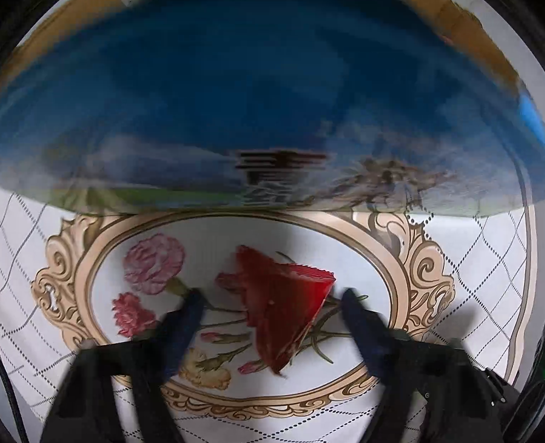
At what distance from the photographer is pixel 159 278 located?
12.4 cm

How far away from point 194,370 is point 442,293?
21.9 centimetres

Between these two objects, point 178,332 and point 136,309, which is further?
point 136,309

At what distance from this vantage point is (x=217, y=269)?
12.7 cm

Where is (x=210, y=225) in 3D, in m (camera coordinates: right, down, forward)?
(-0.037, 0.002, 0.127)

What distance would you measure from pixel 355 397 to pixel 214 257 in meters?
0.18

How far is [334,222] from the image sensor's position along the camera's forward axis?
0.441 feet

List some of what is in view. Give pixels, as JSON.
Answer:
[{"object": "red triangular snack packet", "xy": [287, 310]}]

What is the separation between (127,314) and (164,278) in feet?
0.15

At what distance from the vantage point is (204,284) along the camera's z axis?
0.13 metres

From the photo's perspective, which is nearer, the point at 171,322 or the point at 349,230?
the point at 171,322

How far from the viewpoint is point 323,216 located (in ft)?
0.44

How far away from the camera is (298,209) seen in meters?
0.13

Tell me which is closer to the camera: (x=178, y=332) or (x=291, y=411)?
(x=178, y=332)

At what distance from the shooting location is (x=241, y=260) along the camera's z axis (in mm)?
122

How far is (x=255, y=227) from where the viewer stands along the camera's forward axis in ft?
0.43

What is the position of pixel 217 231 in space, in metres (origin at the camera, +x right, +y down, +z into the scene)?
(-0.033, 0.006, 0.128)

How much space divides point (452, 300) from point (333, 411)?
0.15 metres
